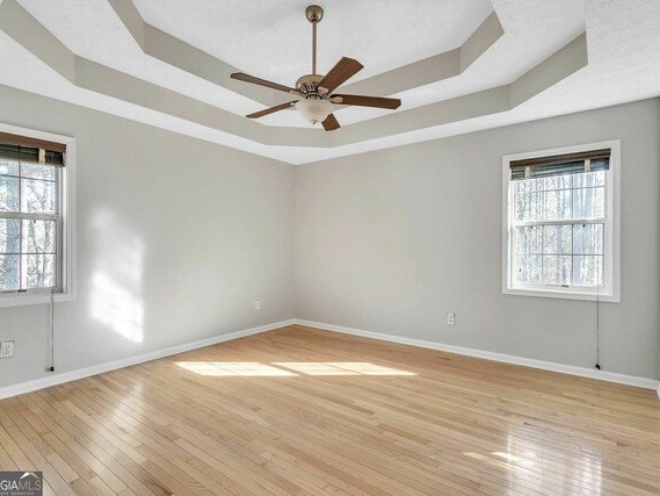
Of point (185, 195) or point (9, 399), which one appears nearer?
point (9, 399)

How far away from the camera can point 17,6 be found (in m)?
2.39

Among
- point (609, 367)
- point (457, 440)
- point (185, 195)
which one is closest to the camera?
point (457, 440)

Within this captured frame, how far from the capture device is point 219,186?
15.5ft

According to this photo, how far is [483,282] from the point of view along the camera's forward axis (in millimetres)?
4044

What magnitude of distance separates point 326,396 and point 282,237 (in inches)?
119

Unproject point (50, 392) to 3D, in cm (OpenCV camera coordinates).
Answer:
(-236, 122, 318)

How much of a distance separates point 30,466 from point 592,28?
407cm

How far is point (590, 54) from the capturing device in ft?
7.82

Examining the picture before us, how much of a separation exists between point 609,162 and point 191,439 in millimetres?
4117

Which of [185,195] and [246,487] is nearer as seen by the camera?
[246,487]

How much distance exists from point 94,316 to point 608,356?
4.86 meters

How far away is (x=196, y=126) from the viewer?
401 cm

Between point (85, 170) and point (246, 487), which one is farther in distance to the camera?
point (85, 170)

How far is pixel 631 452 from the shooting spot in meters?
2.17

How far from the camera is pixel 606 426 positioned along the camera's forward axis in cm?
248

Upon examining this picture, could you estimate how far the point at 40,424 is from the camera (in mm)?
2600

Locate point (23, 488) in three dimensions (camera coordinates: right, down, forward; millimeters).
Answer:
(-1595, 1253, 1961)

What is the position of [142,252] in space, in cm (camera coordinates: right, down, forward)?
(-200, 5, 397)

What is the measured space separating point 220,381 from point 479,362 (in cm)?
264

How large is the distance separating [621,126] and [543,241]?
1.22m

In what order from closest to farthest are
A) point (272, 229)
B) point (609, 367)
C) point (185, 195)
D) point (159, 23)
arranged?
1. point (159, 23)
2. point (609, 367)
3. point (185, 195)
4. point (272, 229)

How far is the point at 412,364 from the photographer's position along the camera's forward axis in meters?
3.86
